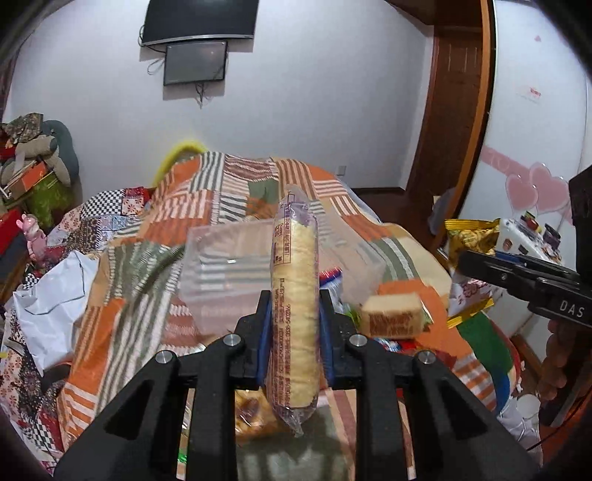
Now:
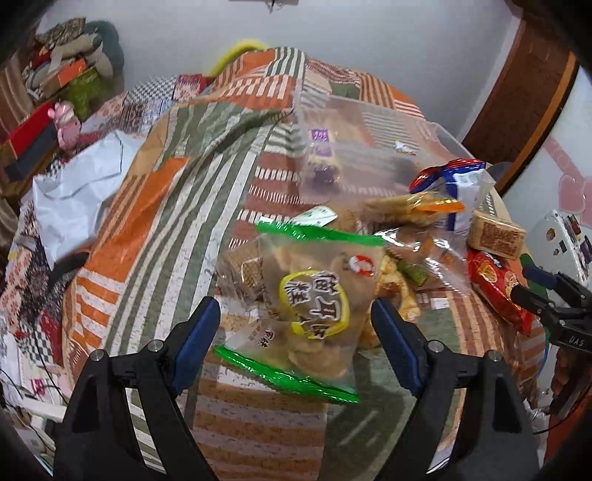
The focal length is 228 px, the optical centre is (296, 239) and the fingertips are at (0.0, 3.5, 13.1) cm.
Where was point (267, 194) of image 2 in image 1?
[179, 329]
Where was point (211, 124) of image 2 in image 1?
[136, 267]
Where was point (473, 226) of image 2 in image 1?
[361, 321]
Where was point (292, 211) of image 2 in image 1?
[197, 342]
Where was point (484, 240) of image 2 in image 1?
[374, 330]
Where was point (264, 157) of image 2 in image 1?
[177, 294]
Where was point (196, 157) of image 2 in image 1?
[128, 300]
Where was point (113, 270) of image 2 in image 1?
[87, 386]
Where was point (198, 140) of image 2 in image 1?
[129, 282]
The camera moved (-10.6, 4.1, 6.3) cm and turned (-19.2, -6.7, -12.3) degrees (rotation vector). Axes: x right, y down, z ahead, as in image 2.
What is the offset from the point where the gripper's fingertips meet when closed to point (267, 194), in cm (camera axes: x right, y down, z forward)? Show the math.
In image 1: (179, 329)
Lens distortion: too large to triangulate
Depth ≈ 23.4 cm
Right of the camera = (x − centre x) × depth ÷ focal length = (267 − 296) × 23.4 ÷ 228 = -3.0 cm
Down from the camera = (y − centre y) × depth ÷ focal length = (194 − 239) × 23.4 ÷ 228 = -4.6 cm
From the fingertips = (right, down, depth) − fingertips = (-3.0, -4.6, 23.4) − (0.0, 3.5, 13.1) = (-3.0, -8.1, 10.3) cm
Is that point where the fingertips would close? no
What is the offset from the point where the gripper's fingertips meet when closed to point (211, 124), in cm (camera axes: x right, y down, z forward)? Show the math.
In image 1: (136, 267)
Lens distortion: too large to triangulate
Depth ≈ 26.7 cm
Right of the camera ≈ -11.6 cm
Down from the camera ≈ -15.6 cm
From the fingertips = (right, down, depth) − fingertips = (-11.6, -15.6, 26.7) − (0.0, 3.5, 13.1) = (-11.6, -19.1, 13.6) cm
Is that point where the fingertips would close? no
